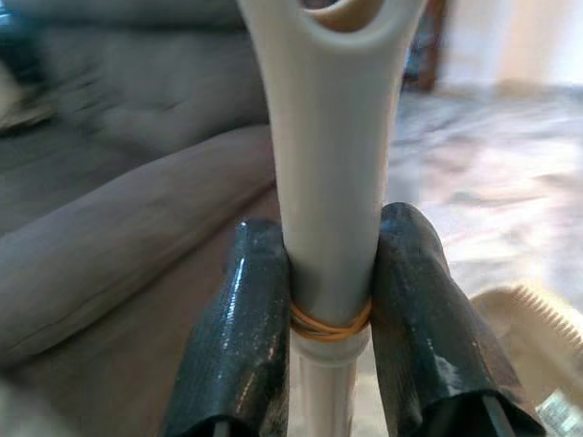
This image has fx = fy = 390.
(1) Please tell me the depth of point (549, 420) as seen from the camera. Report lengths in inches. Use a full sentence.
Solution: The scene depth at point (549, 420) is 18.7 inches.
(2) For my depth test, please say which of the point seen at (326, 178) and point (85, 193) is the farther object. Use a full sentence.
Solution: Of the pair the point seen at (326, 178) and point (85, 193), the one farther out is point (85, 193).
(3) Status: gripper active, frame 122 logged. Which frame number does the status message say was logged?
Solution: The status message says frame 122 was logged.
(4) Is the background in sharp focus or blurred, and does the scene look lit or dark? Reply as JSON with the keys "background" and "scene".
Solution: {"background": "blurred", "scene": "lit"}
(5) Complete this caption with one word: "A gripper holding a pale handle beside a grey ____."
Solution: Sofa
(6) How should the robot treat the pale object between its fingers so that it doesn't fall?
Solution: Keep a firm, steady grip on both sides of it while moving slowly.
